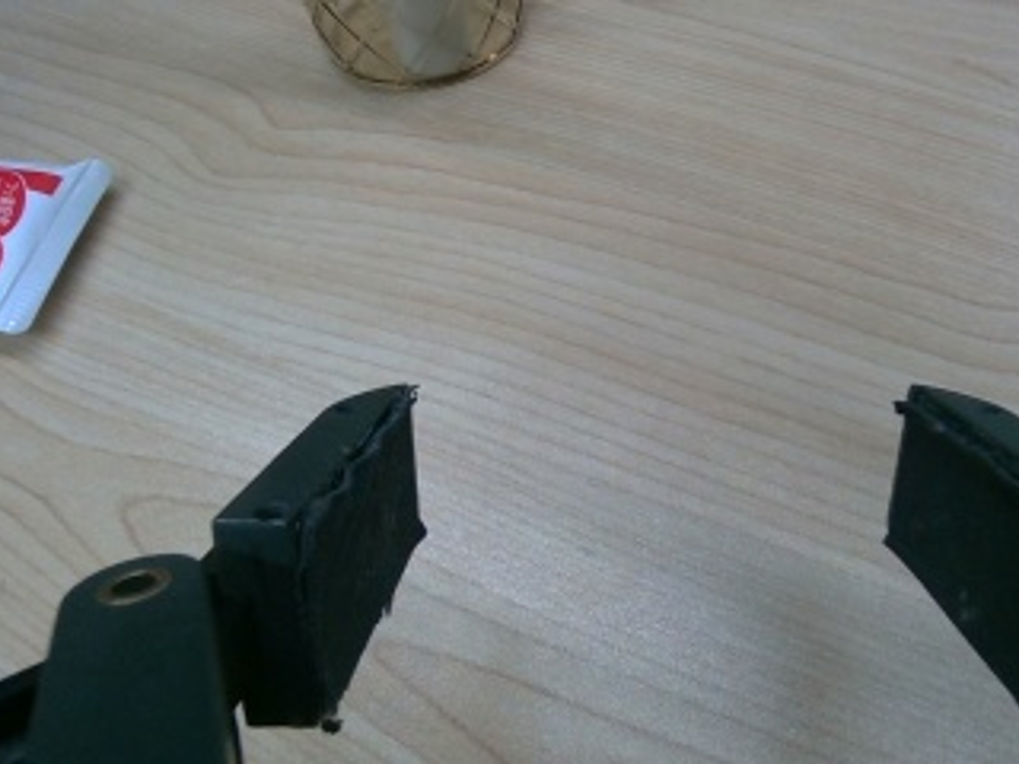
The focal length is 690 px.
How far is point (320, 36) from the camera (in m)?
0.22
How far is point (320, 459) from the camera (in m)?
0.07
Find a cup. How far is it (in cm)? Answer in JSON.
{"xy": [409, 42], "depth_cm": 21.1}
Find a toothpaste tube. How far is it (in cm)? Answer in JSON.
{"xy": [7, 211], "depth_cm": 17.9}
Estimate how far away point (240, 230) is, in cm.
19.3
